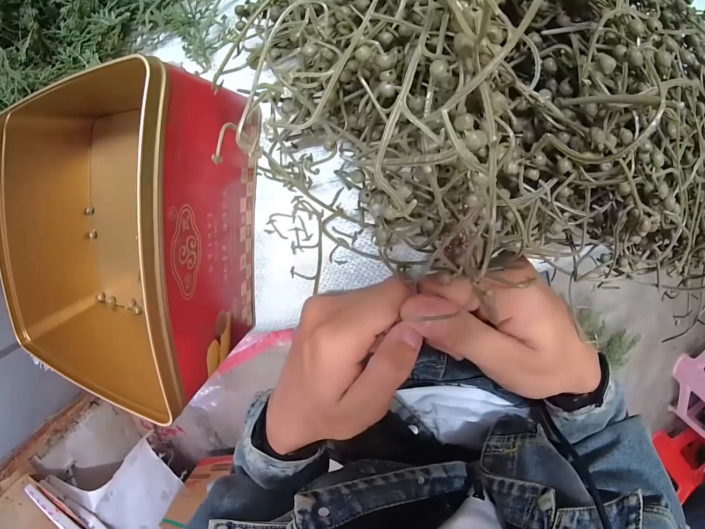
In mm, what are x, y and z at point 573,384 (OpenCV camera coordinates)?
(133, 72, 156)

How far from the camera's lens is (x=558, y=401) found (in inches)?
8.05

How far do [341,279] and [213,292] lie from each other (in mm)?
93

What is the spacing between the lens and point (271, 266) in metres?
0.239

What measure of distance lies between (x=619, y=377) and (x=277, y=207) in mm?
1362

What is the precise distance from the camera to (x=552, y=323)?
146 millimetres

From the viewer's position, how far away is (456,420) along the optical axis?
0.338m

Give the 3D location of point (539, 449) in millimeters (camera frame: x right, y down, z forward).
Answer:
(166, 165, 224)

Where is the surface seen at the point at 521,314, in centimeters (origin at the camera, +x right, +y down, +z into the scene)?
(8.2, 2.5, 14.5)

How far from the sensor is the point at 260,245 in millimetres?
235

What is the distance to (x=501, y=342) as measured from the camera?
5.84 inches

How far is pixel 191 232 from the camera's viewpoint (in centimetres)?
14.9

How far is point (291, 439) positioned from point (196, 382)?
85 millimetres

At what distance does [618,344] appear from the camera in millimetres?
928

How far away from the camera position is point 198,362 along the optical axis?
16.7cm

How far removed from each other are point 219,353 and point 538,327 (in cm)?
18.6
